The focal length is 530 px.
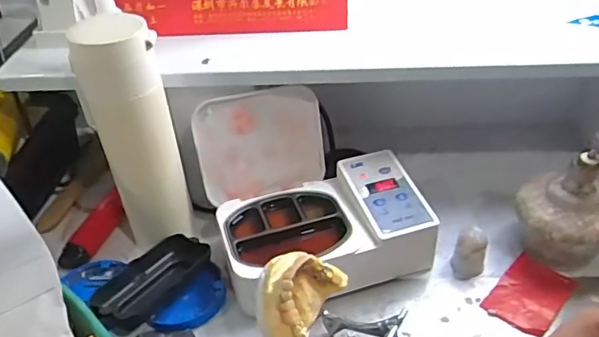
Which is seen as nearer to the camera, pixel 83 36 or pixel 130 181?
pixel 83 36

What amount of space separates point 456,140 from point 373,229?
429 mm

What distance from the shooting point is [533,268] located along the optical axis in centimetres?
49.5

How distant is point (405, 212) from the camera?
1.578 ft

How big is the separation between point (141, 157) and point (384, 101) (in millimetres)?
554

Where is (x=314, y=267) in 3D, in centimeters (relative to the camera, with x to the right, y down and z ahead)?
(1.1, 7.4, 38.9)

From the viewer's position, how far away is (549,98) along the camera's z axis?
0.68 meters

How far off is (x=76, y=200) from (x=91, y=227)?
2.76 inches

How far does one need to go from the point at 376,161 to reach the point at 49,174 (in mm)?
397

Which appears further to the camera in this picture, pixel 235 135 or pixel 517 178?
pixel 517 178

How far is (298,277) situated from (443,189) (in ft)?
0.90

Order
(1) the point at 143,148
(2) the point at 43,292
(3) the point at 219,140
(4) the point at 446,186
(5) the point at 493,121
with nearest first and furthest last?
(2) the point at 43,292, (1) the point at 143,148, (3) the point at 219,140, (4) the point at 446,186, (5) the point at 493,121

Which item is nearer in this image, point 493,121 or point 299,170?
point 299,170

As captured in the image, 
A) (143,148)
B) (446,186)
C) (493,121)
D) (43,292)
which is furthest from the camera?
(493,121)

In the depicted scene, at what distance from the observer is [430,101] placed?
870mm

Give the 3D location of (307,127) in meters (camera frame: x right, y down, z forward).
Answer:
(0.008, -0.040, 0.528)

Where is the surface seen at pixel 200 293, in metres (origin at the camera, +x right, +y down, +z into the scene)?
(-0.093, 0.118, 0.488)

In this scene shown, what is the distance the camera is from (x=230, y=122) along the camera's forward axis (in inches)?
19.99

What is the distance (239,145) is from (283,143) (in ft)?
0.14

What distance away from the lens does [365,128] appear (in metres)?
0.96

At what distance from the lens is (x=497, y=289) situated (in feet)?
1.58

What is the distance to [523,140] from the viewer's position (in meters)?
0.73

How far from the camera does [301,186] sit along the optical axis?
0.55m
